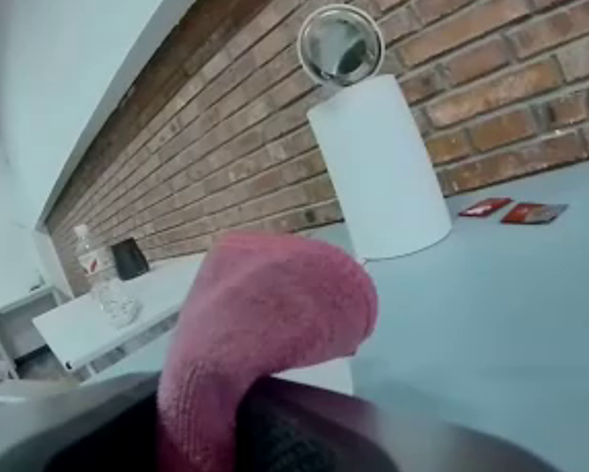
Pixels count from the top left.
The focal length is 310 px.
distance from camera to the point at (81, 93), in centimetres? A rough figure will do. Somewhere near 96 cm.
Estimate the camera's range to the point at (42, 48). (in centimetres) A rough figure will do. It's roughly 107 cm from the lens.
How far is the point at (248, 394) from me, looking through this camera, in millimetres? Depth: 88 mm.
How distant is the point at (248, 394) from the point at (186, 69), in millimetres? approx 954 mm
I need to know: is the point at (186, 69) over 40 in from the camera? no
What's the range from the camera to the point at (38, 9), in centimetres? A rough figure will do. Depth: 97 cm.
